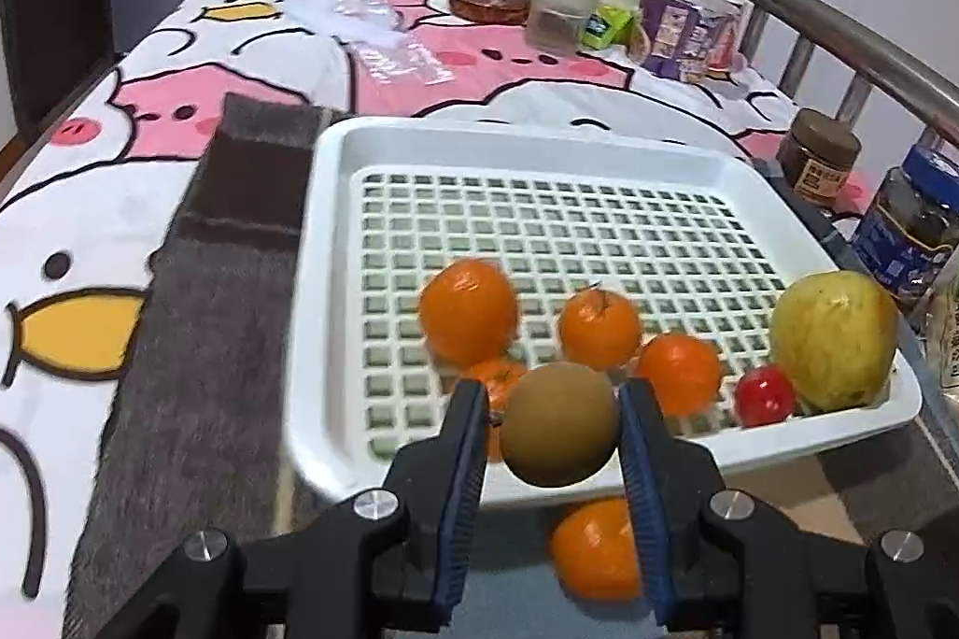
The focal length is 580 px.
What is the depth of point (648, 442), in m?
0.096
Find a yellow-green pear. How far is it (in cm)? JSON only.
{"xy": [836, 337], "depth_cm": 24.4}
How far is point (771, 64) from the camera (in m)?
0.870
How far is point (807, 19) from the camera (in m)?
0.722
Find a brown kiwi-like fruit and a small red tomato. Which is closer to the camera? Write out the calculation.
Brown kiwi-like fruit: pixel (559, 425), depth: about 10.7 cm
Small red tomato: pixel (766, 395), depth: about 24.3 cm
Depths: 10.7 < 24.3
Answer: brown kiwi-like fruit
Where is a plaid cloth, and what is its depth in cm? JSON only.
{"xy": [204, 352], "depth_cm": 22.3}
